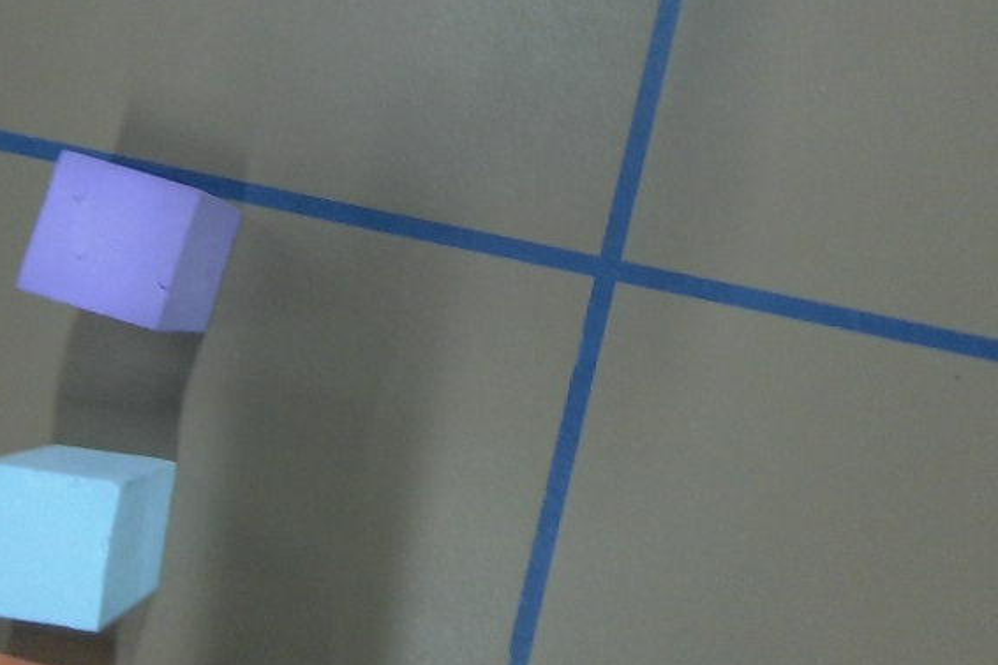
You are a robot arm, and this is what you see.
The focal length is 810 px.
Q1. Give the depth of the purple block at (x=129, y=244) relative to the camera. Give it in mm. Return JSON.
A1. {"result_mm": 309}

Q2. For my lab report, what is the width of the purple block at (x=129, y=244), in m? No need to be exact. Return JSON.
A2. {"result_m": 0.06}

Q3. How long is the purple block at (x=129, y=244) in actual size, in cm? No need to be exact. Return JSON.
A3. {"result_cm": 8}

